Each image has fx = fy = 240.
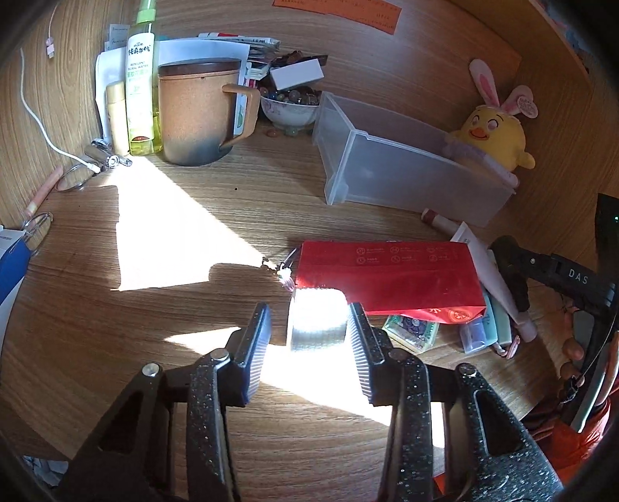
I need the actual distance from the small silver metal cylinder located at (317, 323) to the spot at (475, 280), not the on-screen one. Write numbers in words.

eleven centimetres

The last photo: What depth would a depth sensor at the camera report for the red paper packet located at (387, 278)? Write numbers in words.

fourteen centimetres

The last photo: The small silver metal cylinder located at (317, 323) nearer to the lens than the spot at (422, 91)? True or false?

true

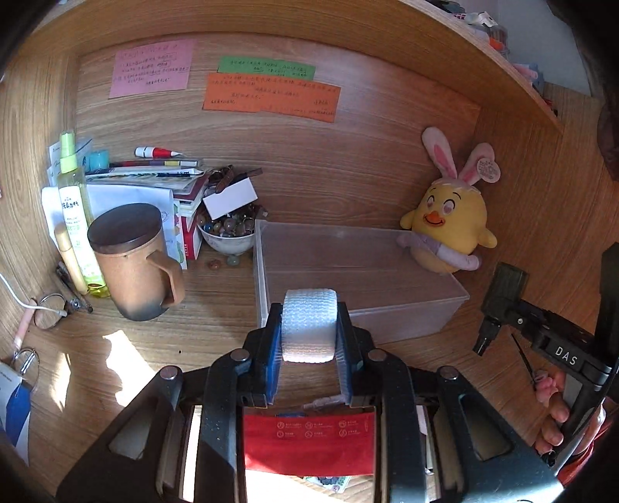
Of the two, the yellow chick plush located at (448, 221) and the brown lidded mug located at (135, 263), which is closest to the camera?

the brown lidded mug

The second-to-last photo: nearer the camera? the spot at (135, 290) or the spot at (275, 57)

the spot at (135, 290)

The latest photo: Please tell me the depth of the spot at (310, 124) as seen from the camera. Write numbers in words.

thirty-four centimetres

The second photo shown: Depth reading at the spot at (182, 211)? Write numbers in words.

twenty-seven centimetres

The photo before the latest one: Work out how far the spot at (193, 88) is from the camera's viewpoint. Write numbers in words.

sixteen centimetres

